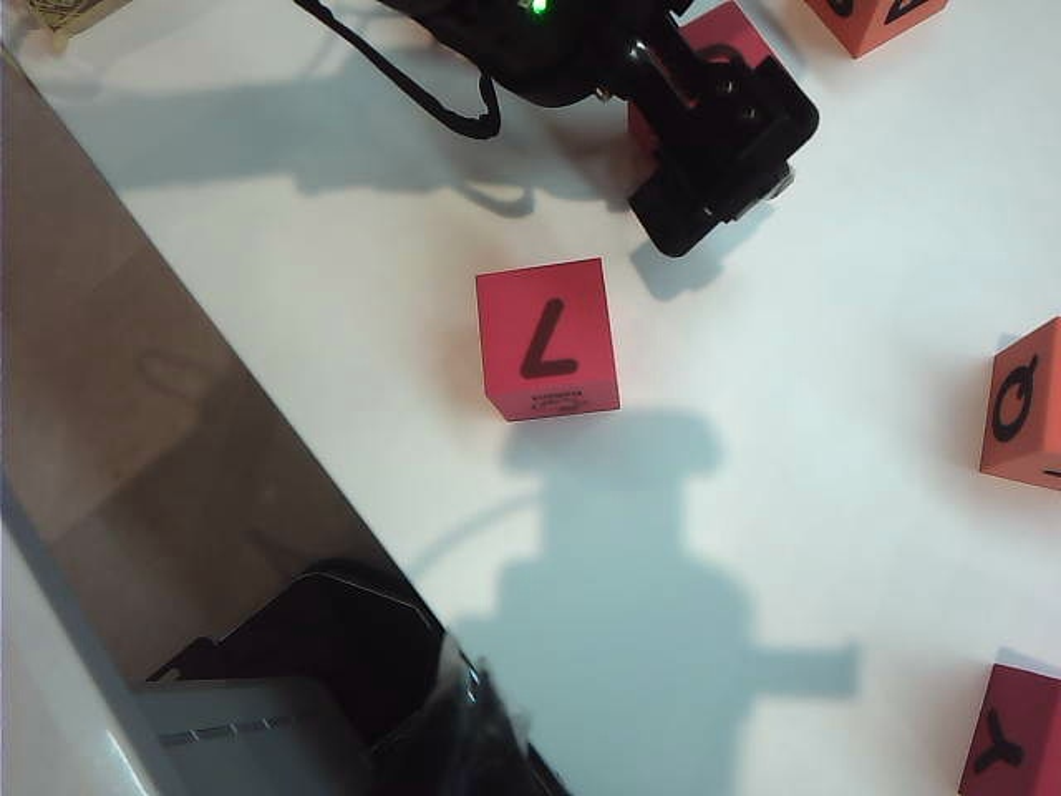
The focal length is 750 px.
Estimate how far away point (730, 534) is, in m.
0.312
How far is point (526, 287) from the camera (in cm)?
29.5
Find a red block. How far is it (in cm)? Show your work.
Location: (542, 315)
Edges: (535, 268), (554, 414)
Size in the image = √((554 - 535)² + (414 - 268)²) = 147 px
Real size ≈ 6.2 cm
Depth = focal length · real size / size in the image = 750 · 6.2 / 147 = 31.6 cm
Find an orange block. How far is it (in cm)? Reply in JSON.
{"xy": [864, 24], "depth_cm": 33.7}
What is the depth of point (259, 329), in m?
0.361
